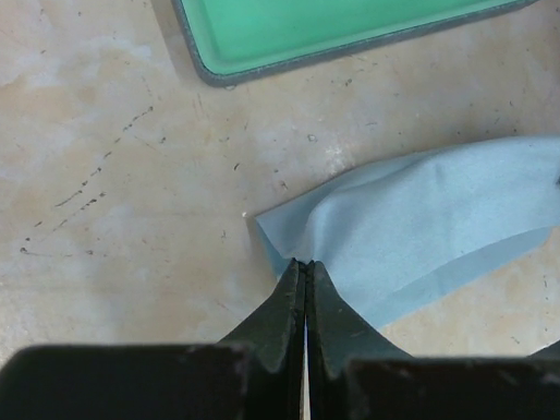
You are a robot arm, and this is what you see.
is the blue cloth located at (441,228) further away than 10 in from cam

no

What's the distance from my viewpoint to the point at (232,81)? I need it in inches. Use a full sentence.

Looking through the camera, the point at (232,81) is about 6.5 in away.

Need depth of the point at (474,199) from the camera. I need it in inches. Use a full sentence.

From the look of it, the point at (474,199) is 6.4 in from the camera.

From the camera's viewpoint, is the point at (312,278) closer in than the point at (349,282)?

yes

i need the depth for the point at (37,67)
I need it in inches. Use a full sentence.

The camera sees the point at (37,67) at a depth of 6.0 in.

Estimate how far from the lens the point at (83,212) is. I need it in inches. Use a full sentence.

The distance between the camera and the point at (83,212) comes out to 6.1 in.

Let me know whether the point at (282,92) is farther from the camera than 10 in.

no

